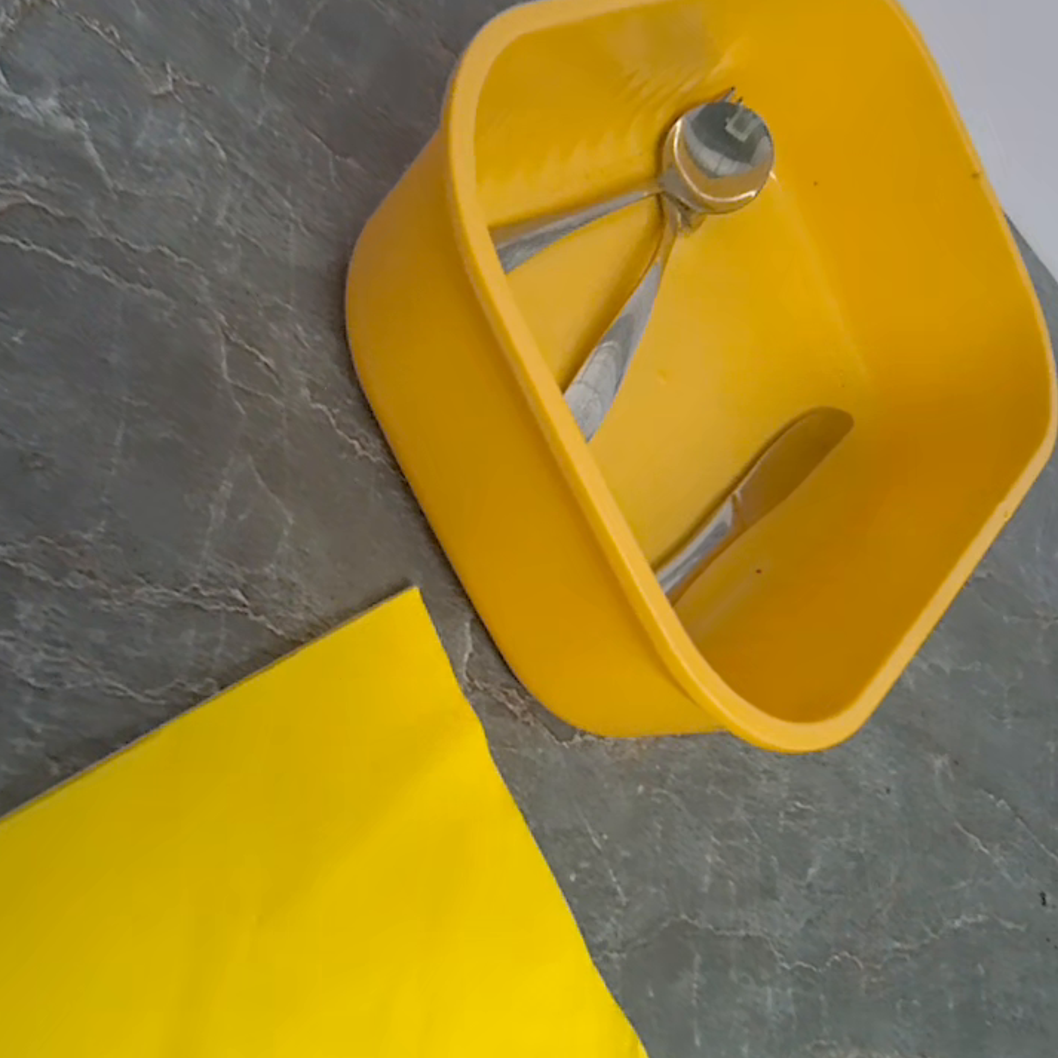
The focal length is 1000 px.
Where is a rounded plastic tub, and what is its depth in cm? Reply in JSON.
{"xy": [856, 300], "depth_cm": 37.3}
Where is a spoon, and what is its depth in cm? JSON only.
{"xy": [718, 146], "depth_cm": 33.0}
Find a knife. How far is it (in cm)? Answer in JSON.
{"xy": [818, 429], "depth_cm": 36.3}
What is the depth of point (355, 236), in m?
0.26
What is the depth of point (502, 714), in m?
0.25
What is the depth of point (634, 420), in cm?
30.3
